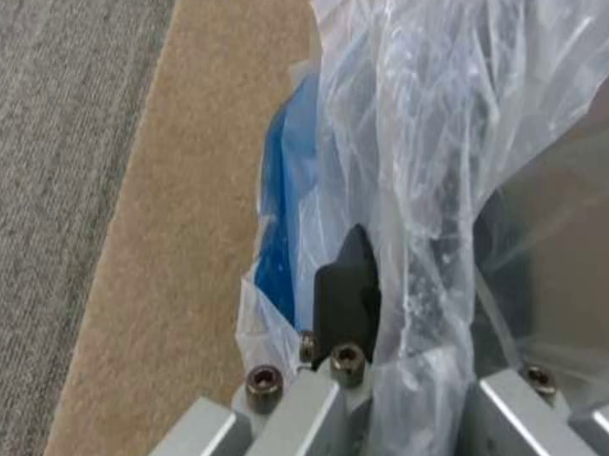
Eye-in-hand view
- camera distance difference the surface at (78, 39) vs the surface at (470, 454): 0.424 m
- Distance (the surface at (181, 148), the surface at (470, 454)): 0.406 m
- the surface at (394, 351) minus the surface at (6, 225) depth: -0.333 m
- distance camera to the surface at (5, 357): 0.379 m
